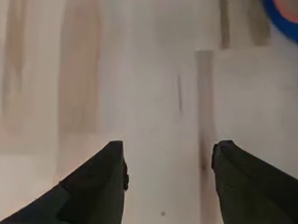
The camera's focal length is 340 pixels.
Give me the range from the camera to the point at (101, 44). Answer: 21.7 cm.
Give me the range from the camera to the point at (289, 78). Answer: 18.6 cm.
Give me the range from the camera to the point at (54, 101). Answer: 22.0 cm.
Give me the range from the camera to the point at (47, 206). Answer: 6.5 cm.
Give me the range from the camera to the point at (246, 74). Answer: 19.2 cm.
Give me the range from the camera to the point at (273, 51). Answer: 19.0 cm.
